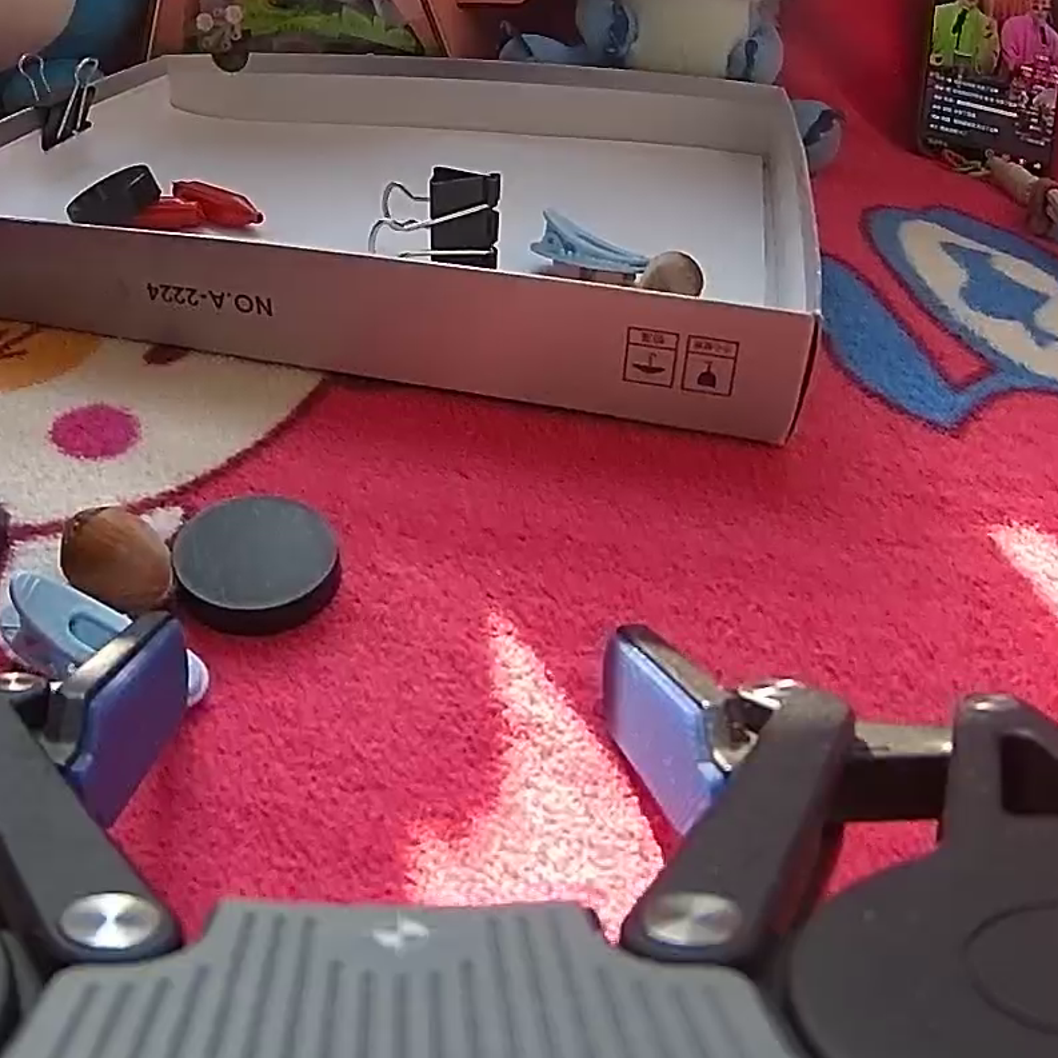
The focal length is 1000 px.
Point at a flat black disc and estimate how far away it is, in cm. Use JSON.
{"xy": [258, 565], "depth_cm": 18.7}
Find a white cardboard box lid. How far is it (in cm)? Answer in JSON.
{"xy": [418, 335], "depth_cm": 23.9}
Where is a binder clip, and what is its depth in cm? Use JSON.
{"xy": [71, 115], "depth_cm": 39.9}
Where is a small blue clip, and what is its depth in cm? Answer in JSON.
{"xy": [58, 615], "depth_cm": 16.2}
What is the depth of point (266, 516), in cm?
19.8
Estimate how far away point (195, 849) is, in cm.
14.0
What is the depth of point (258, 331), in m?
0.25
